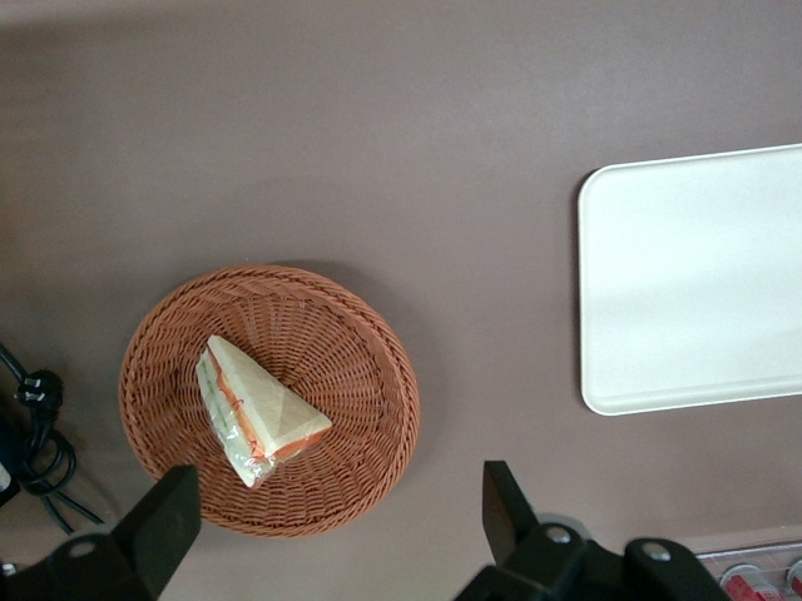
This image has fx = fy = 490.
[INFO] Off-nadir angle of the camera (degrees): 14
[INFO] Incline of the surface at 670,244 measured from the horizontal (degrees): 0
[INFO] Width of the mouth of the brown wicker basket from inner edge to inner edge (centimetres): 27.3
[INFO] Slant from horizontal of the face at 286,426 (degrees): 89
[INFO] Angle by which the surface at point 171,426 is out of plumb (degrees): 32
